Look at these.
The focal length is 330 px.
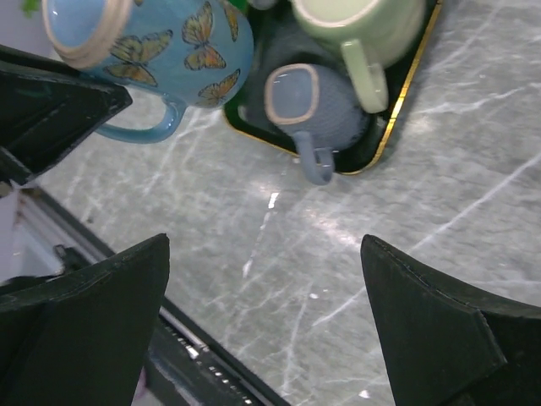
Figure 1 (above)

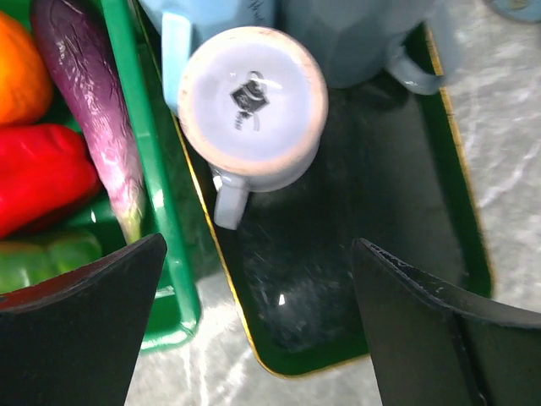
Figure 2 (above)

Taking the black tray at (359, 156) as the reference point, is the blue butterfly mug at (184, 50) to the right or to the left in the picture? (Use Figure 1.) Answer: Left.
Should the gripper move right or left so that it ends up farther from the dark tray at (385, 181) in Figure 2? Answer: Left.
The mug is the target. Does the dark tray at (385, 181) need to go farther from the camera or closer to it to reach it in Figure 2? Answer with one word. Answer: Closer.
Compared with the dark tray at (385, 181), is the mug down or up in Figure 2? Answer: Up.
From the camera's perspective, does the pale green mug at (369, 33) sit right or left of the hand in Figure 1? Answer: Right.
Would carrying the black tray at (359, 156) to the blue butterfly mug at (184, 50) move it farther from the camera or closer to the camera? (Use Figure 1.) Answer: Closer.
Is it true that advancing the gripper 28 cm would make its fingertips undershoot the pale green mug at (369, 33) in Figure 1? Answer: Nope.
